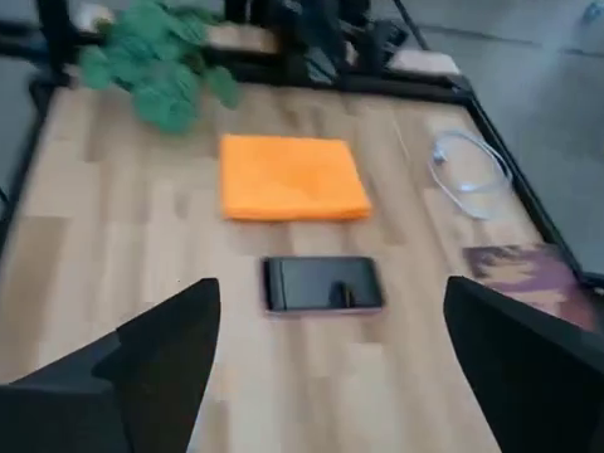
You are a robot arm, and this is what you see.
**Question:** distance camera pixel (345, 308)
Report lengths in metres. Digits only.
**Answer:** 0.488

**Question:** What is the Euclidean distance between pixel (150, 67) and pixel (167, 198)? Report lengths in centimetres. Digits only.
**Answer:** 18.6

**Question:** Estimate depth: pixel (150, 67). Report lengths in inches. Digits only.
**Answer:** 21.7

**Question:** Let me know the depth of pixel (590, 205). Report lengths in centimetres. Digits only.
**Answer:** 222.2

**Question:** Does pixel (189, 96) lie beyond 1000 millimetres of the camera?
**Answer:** no

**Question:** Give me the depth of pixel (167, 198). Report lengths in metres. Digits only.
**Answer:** 0.522

